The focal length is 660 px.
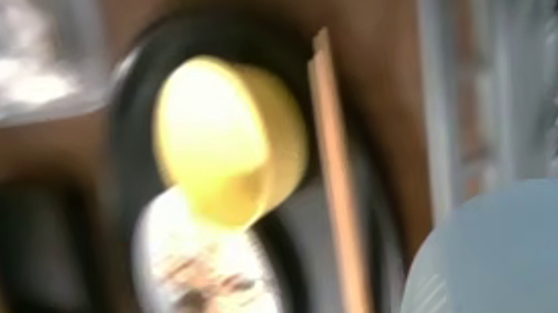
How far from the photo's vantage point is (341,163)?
41.5 centimetres

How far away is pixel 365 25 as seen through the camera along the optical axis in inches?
16.23

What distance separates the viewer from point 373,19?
0.407 m

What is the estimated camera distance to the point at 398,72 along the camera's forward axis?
15.75 inches

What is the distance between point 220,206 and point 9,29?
302mm

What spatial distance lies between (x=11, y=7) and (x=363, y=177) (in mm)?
404

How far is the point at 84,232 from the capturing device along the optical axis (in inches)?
28.22

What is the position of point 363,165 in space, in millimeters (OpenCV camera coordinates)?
(55, 6, 419)

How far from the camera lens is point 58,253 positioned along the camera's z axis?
2.400 feet

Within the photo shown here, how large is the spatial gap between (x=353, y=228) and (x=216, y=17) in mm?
189

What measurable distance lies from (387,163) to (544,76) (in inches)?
5.30

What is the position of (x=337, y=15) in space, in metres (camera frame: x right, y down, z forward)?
(0.039, -0.090, 0.430)

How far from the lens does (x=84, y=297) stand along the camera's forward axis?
0.710 m

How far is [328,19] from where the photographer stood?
0.435 m

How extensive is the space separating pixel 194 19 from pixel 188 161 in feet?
0.347

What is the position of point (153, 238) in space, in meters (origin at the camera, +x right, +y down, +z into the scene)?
(-0.111, 0.076, 0.622)

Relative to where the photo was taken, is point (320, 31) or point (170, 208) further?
point (170, 208)

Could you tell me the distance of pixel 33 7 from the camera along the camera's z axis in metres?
0.657

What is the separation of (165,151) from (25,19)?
0.237 m
